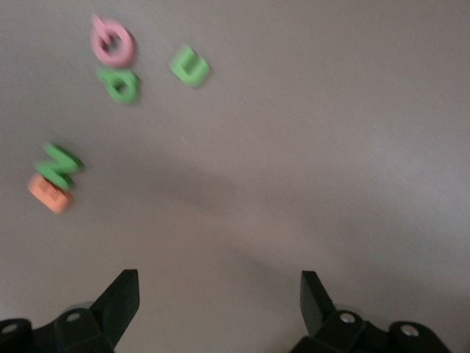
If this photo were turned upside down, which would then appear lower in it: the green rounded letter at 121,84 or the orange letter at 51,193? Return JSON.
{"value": "the green rounded letter"}
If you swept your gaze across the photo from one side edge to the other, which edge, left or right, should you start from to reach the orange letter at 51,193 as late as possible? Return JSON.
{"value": "right"}
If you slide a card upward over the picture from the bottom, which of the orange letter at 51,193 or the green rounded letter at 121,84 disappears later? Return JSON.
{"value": "the green rounded letter"}
